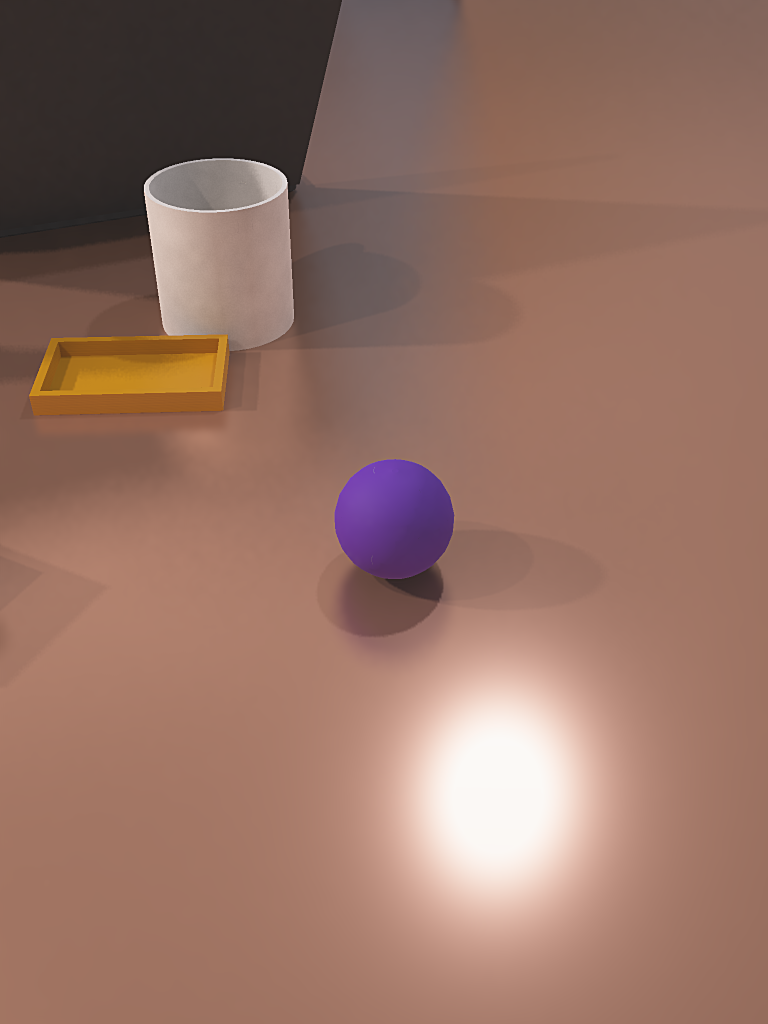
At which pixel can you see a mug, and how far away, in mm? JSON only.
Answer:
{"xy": [222, 250], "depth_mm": 621}

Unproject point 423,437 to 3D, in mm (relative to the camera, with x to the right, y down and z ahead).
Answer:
(23, -43, 590)

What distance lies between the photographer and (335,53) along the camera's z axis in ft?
3.931

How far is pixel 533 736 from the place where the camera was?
1.388 ft

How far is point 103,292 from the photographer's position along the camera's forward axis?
0.726 meters

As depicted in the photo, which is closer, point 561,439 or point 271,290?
point 561,439

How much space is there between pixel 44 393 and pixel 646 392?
1.181 ft

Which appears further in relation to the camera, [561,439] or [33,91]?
[33,91]

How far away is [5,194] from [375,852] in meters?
0.586

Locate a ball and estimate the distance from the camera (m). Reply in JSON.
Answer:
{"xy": [394, 519], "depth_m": 0.459}

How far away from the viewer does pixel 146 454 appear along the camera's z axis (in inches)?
22.61

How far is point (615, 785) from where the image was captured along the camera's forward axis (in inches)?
15.93

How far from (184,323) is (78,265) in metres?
0.153

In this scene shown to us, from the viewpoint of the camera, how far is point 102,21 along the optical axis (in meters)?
0.640

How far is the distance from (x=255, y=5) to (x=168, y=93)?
0.090 metres

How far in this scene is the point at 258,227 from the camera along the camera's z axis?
62.2 cm

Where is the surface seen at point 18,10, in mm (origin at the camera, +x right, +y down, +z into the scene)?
(-217, -298, 611)

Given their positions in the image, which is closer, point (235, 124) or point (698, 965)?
point (698, 965)

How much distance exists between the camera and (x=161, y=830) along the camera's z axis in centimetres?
38.7
